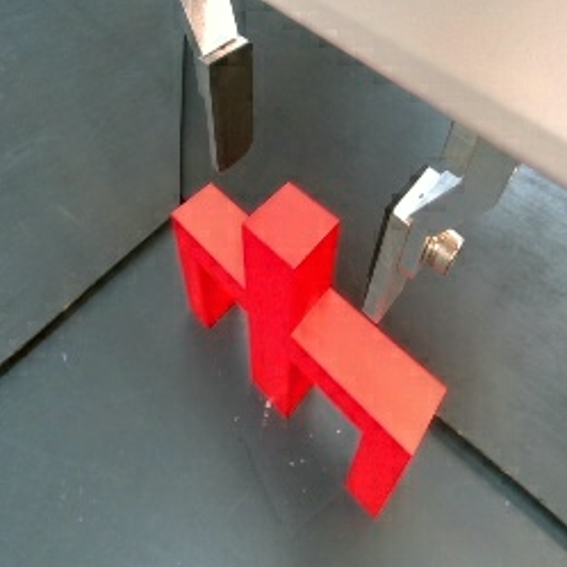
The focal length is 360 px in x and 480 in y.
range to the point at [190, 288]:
238 mm.
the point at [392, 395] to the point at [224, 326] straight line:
132 mm.
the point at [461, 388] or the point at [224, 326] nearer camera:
The point at [461, 388].
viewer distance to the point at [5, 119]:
225 mm.
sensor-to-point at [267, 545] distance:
182 mm.
